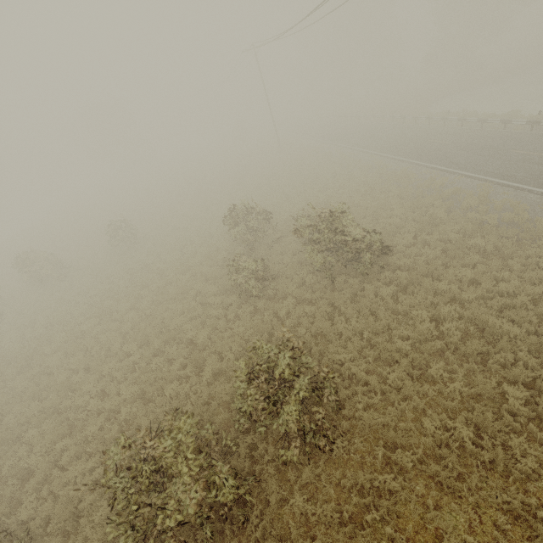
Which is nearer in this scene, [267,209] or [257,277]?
[257,277]

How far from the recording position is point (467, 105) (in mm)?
31734

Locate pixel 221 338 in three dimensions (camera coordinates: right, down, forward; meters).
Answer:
(-2.12, 2.80, 11.41)

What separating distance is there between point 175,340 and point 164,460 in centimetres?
745

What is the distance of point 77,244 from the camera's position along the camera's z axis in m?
29.2

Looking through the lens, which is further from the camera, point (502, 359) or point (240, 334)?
point (240, 334)

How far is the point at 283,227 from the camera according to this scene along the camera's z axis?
1842 centimetres

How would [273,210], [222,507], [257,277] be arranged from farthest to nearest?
[273,210] > [257,277] > [222,507]

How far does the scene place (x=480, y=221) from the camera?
522 inches

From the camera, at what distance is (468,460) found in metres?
6.45

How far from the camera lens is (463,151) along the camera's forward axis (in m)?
19.7

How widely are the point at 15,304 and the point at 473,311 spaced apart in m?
28.7

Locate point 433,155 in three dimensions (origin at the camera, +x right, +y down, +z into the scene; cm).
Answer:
(1243, -886, 2077)

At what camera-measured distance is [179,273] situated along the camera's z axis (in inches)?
687

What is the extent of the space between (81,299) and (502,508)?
883 inches

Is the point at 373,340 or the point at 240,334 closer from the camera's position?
the point at 373,340

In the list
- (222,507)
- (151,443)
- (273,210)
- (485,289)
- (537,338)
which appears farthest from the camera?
(273,210)

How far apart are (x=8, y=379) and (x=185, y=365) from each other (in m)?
9.79

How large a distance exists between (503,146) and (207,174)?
110 feet

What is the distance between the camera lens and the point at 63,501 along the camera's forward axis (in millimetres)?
7762
